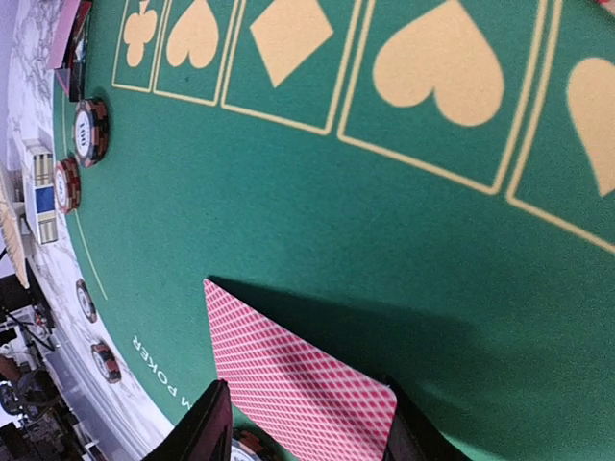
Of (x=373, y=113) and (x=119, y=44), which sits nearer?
(x=373, y=113)

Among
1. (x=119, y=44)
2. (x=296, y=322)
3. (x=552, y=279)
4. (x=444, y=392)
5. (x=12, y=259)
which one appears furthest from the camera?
(x=12, y=259)

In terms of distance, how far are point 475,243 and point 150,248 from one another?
14.0 cm

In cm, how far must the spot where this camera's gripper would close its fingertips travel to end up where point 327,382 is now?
0.9

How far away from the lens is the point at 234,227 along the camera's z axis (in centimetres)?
11.4

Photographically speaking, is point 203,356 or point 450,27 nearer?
point 450,27

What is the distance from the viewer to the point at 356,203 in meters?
0.086

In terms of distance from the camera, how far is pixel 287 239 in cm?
10.2

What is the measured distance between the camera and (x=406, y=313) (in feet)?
0.277

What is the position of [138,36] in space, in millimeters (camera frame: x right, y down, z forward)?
(-76, -90, 126)

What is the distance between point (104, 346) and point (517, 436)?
0.296m

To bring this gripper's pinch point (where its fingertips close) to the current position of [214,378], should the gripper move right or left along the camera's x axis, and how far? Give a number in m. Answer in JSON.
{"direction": "left", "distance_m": 0.042}

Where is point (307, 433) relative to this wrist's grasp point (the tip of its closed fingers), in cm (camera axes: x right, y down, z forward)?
(0.2, 2.4, 1.2)

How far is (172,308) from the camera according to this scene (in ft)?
0.496

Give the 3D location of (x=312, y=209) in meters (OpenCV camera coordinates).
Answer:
(0.004, -0.005, 0.094)

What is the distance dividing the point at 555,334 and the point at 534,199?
0.035 m

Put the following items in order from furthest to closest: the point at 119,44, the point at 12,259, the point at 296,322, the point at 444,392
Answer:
the point at 12,259
the point at 119,44
the point at 296,322
the point at 444,392

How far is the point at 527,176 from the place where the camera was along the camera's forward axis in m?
0.061

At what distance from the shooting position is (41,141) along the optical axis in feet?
0.837

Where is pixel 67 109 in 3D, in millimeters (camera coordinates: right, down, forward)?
(-170, -86, 191)

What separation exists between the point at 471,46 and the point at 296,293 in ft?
0.282

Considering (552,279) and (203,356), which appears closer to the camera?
(552,279)

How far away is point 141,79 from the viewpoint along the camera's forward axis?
13.0cm

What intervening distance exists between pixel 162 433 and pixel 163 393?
2.98 inches

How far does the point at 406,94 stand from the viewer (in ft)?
0.237

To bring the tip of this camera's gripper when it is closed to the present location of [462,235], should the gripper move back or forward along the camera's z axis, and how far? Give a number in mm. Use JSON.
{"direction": "back", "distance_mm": 21}
